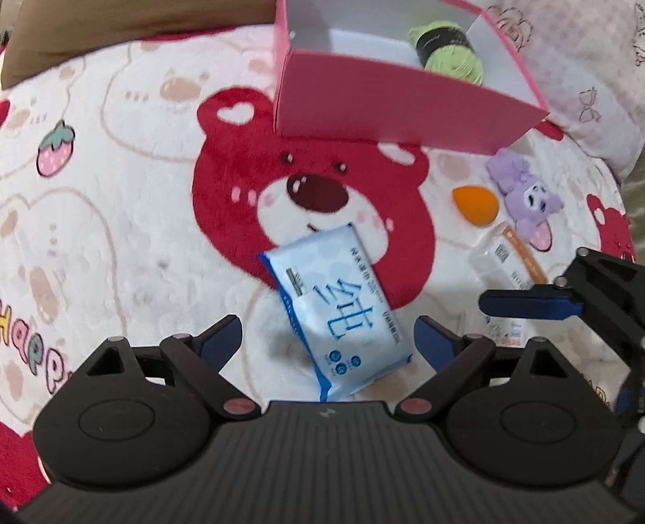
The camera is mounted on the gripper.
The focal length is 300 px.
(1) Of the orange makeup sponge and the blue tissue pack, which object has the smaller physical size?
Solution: the orange makeup sponge
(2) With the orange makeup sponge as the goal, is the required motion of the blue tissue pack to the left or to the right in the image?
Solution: right
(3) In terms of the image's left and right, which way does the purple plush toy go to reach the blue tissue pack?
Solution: left
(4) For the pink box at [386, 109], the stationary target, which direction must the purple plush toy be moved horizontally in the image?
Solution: left
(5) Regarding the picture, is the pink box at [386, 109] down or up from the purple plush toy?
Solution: up
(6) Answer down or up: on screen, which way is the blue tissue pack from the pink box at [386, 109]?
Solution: down
